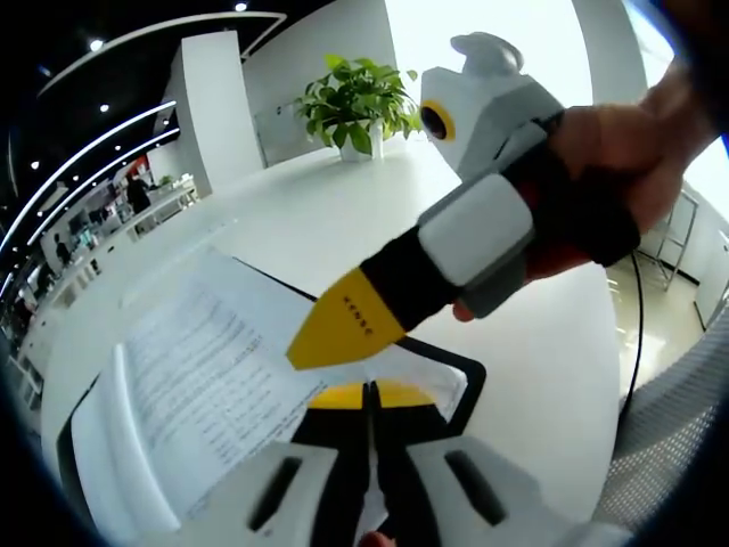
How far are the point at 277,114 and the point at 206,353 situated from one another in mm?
3346

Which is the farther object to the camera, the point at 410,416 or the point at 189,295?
the point at 189,295

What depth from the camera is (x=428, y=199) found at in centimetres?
33.5

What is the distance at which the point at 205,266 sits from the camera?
0.28 metres

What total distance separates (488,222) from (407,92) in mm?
730

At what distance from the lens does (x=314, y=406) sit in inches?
3.28

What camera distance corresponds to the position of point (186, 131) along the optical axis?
5.761 ft

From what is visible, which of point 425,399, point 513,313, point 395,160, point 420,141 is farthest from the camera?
point 420,141

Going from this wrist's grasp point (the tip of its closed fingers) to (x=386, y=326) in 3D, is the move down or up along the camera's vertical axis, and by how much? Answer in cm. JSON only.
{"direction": "up", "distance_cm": 4.1}

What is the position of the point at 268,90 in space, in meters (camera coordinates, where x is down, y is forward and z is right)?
(-2.533, 2.388, -1.384)

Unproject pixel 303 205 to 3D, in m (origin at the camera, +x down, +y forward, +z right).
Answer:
(-0.119, 0.400, -0.114)

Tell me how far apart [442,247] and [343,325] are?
0.04 m

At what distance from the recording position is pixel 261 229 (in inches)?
13.54

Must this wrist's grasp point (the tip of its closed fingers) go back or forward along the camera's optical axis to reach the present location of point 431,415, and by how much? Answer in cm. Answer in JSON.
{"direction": "back", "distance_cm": 4.1}

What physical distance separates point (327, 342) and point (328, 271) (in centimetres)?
14.4

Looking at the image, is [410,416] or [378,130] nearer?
[410,416]

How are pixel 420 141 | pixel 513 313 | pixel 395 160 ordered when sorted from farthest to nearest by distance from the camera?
pixel 420 141, pixel 395 160, pixel 513 313

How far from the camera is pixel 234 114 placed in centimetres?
194.1

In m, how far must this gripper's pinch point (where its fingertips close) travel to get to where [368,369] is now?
0.01

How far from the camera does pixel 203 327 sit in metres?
0.17

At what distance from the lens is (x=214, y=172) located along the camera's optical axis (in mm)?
2048

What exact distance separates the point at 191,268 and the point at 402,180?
1.303 ft

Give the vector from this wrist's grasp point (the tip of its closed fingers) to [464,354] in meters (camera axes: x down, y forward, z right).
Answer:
(-0.009, 0.017, 0.055)

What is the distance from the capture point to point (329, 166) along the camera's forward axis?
2.201 ft

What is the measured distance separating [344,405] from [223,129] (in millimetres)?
2923

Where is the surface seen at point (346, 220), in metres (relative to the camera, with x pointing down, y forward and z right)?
(-0.070, 0.312, -0.028)

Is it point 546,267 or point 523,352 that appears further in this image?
point 523,352
